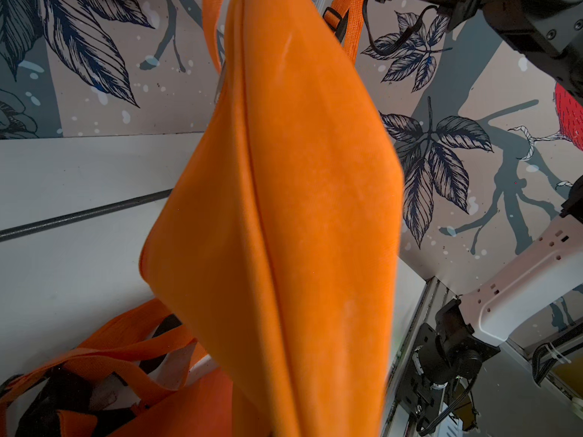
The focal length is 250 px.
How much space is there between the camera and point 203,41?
2.064 ft

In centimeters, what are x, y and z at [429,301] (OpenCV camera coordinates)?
(35.5, 19.9, 62.0)

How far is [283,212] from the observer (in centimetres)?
6.7

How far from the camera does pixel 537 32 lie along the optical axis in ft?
0.542

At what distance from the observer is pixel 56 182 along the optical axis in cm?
45.5

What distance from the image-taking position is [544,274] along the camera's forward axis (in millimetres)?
280

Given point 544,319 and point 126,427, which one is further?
point 544,319

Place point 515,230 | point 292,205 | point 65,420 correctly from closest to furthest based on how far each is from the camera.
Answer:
point 292,205 → point 65,420 → point 515,230

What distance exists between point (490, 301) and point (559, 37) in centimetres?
30.1

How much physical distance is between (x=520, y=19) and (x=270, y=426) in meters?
0.273

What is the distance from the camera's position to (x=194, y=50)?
62.9 centimetres

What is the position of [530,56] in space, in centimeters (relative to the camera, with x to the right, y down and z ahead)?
(20.4, -12.9, 19.3)

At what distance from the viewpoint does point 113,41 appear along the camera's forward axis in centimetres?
52.2

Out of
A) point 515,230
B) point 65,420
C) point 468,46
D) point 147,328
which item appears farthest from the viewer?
point 515,230

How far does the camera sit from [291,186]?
0.219 feet

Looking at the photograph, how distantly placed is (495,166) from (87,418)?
2.491 ft

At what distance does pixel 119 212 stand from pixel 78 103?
261 mm

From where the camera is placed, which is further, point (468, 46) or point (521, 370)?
point (521, 370)

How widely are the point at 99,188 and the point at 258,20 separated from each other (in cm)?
52.1

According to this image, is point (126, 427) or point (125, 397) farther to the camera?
point (125, 397)

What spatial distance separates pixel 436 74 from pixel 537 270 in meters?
0.463

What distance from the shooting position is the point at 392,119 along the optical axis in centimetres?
65.0

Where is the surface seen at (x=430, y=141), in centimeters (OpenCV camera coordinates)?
(35.3, -18.1, 60.3)
